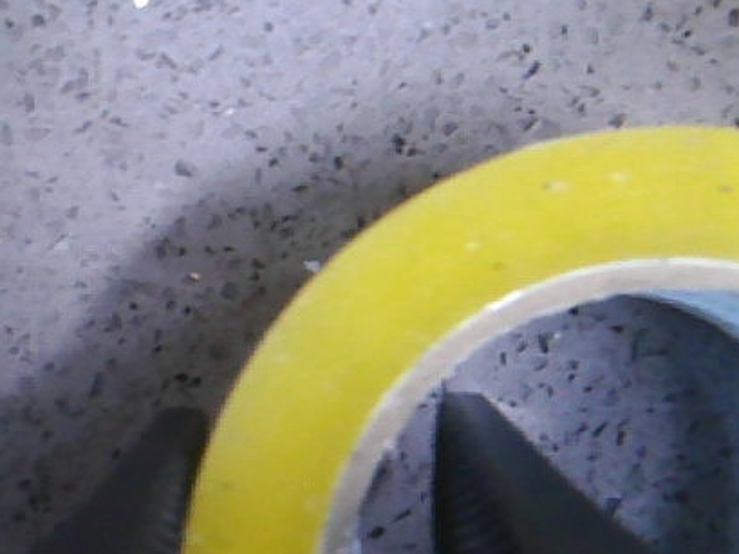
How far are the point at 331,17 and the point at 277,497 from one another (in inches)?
3.67

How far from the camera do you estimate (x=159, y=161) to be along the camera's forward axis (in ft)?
0.510

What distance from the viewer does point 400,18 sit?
15.4 centimetres

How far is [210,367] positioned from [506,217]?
0.250ft

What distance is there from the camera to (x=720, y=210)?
93 millimetres

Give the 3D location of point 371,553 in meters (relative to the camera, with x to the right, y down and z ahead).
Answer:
(0.000, 0.044, 0.146)

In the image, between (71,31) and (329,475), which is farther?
(71,31)

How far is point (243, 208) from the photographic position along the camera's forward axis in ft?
0.507

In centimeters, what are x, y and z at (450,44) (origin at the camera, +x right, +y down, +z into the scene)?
(1.4, -4.1, 15.3)

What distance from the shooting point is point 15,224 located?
156 millimetres

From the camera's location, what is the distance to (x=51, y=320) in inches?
6.08

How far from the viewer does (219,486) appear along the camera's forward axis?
0.302 ft

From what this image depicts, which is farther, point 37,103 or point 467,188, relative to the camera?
point 37,103

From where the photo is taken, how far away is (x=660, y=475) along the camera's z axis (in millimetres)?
148

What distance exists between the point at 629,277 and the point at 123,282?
9.3 cm

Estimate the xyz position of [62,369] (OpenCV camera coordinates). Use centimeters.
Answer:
(-5.3, 1.6, 15.4)

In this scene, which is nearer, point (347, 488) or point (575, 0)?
point (347, 488)

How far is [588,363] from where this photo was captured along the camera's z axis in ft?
0.488

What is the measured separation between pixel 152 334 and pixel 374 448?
0.241 feet

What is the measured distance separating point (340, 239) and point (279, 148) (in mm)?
19
